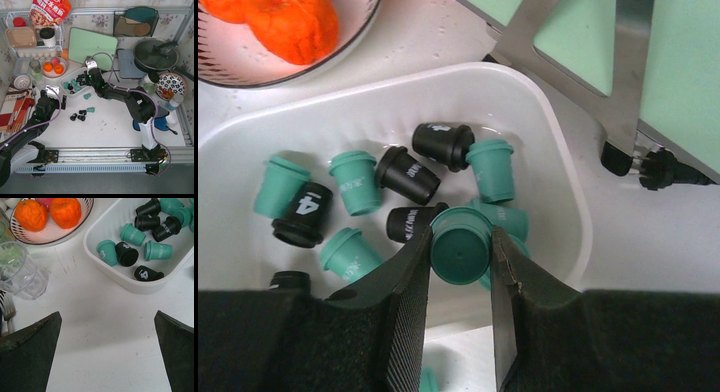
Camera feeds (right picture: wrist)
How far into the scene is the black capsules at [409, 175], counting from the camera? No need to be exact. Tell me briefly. 9 in from the camera.
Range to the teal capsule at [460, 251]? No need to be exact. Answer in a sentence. It's about 5 in away.
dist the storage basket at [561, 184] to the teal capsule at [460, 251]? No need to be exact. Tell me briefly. roughly 4 in
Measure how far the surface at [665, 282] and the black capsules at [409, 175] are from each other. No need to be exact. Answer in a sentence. My estimate is 8 in.
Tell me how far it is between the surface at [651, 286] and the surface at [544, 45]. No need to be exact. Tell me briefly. 7 in
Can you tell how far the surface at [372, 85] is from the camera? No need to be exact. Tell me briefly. Looks like 8 in.
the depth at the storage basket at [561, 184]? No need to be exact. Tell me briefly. 8 in or so.
